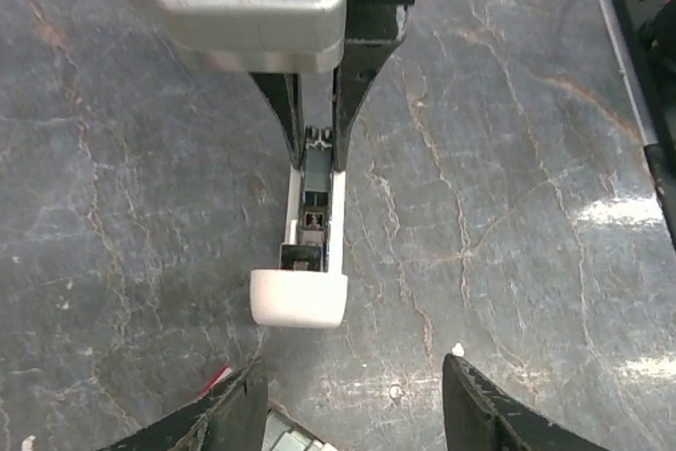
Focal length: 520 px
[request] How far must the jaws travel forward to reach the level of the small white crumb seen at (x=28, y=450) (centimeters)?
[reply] 1.5 cm
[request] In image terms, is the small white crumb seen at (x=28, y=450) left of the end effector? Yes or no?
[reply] yes
